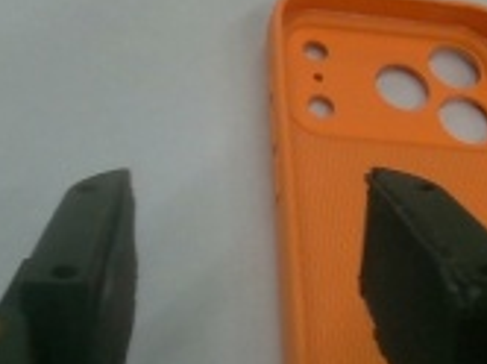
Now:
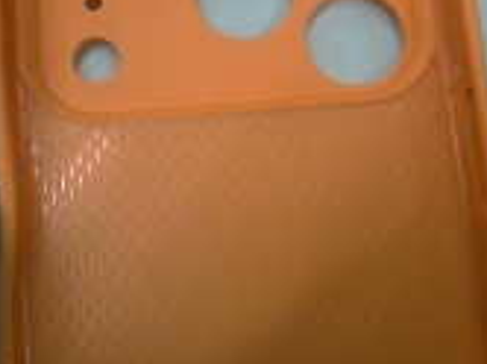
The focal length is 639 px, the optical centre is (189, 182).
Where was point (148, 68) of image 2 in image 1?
[349, 116]
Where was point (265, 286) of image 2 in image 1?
hidden
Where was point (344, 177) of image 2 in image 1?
[468, 189]
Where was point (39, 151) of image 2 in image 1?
[288, 146]
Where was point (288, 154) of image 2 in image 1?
[434, 171]
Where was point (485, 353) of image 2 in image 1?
out of view
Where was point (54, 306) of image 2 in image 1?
[298, 230]
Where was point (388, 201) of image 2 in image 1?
out of view
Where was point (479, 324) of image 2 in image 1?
out of view
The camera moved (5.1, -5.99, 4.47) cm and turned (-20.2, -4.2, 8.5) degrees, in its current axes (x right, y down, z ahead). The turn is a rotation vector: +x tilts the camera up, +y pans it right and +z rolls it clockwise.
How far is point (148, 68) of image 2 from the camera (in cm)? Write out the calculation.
In image 1: (349, 116)
Lens distortion: small
With the camera's turn undone = (349, 116) rotated by (20.2, 4.2, -8.5) degrees = (390, -166)
Disparity in x = 390 - 148 = 242 px
Pixels from centre = 390 - 189 = 201 px
Depth = (focal length × move right - pixels from centre × move ahead) / disparity = (639 × 5.1 - 201 × 4.47) / 242 = (3258.9 - 898.47) / 242 = 2360.43 / 242 = 9.8 cm
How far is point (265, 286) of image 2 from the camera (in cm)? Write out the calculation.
In image 1: hidden, so can't triangulate
Depth ≈ 9.0 cm
